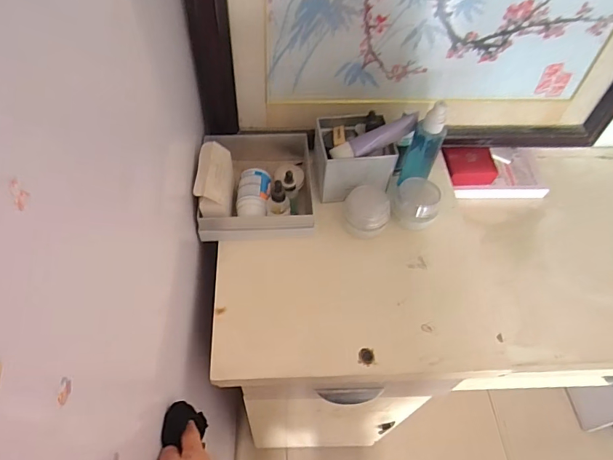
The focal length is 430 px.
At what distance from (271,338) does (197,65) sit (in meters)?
0.40

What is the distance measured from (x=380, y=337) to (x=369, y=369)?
0.144ft

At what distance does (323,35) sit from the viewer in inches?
22.88

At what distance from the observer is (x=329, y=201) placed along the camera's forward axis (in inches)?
26.27

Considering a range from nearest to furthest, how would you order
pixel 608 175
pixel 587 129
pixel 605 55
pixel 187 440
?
pixel 187 440, pixel 605 55, pixel 587 129, pixel 608 175

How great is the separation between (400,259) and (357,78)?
27.5 cm

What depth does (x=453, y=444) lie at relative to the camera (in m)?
1.21

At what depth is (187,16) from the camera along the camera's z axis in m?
0.55

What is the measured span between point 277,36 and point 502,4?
294mm

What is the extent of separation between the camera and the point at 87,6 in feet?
1.76

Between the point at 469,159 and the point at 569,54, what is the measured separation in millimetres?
203

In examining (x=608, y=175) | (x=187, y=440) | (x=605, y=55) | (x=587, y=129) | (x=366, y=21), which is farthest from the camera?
(x=608, y=175)

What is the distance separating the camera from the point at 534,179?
31.39 inches

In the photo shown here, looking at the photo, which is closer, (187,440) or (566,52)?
(187,440)

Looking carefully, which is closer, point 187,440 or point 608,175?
point 187,440

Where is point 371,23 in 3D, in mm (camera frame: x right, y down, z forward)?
(85, -273, 572)

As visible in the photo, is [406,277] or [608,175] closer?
[406,277]

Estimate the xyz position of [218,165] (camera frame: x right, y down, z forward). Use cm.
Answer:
(-12.6, -9.2, 60.8)

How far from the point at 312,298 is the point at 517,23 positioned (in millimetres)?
464

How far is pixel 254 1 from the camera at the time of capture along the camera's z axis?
1.767 ft

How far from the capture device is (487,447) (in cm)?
119.9

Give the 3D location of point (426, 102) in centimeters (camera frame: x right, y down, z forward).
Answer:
(18.2, -19.3, 66.0)

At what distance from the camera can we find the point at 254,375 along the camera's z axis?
538mm
